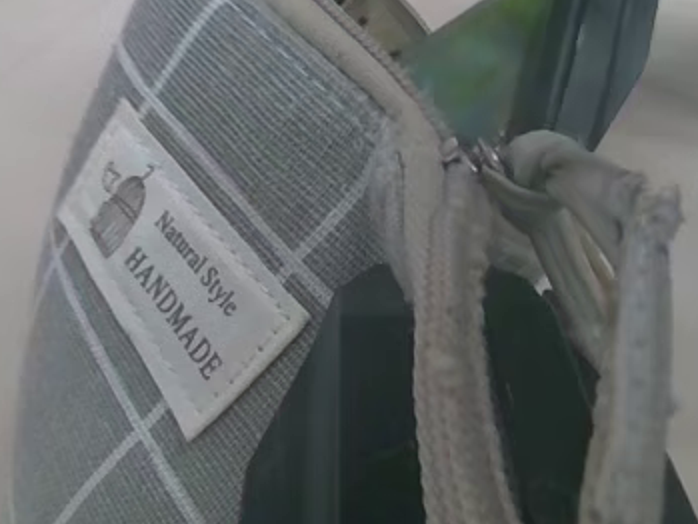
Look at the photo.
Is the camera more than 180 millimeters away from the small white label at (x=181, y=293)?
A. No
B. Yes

A

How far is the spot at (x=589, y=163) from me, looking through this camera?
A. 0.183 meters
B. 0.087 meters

B

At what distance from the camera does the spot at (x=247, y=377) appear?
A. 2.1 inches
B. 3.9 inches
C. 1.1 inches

B

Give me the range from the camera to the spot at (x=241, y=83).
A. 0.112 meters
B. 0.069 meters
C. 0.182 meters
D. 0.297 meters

A

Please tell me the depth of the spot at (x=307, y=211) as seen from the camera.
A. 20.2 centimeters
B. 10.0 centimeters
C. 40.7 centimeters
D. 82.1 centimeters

B

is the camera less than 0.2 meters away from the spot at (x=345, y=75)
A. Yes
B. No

A

